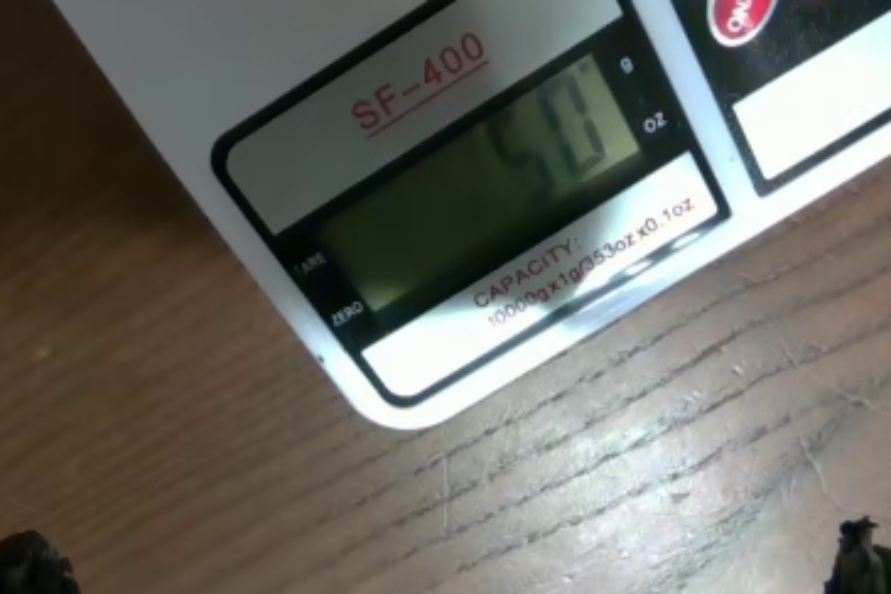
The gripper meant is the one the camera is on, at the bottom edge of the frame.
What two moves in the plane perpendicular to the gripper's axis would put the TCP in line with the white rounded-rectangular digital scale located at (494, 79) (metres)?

right 0.007 and up 0.050

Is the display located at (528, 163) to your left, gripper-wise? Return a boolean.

false

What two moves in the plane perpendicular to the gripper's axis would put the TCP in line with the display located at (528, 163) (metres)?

right 0.013 and up 0.037

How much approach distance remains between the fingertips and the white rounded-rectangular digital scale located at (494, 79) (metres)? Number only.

0.057

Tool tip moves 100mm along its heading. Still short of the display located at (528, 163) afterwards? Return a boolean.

false

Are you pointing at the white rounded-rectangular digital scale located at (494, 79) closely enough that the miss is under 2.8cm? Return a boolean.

false

